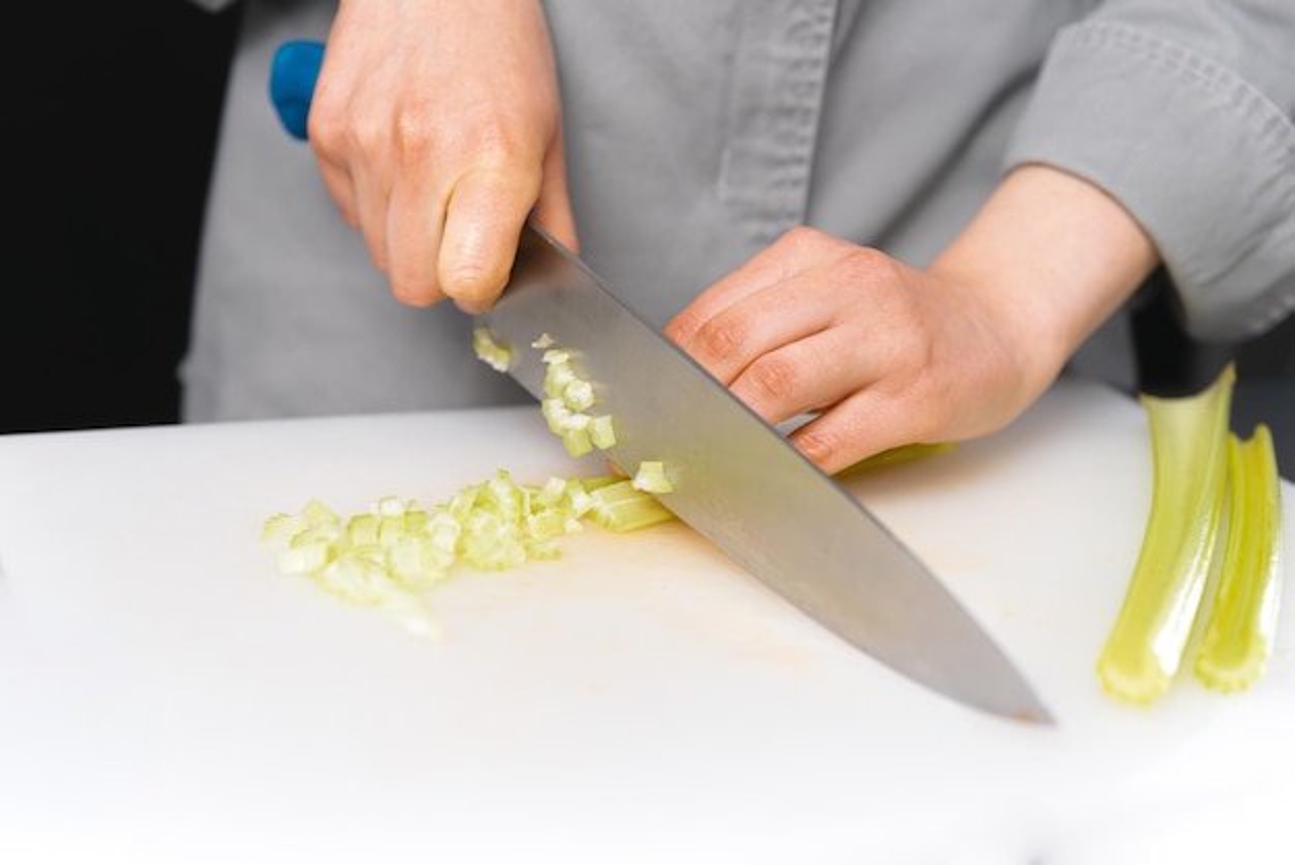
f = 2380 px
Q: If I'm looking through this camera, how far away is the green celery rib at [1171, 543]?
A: approximately 0.689 meters
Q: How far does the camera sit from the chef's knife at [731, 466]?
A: approximately 0.667 meters
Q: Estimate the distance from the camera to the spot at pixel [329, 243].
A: approximately 0.847 meters
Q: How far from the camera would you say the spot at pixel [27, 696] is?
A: approximately 0.603 meters
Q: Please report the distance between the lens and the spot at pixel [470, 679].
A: approximately 0.623 meters
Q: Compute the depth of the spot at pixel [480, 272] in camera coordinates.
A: approximately 0.685 meters
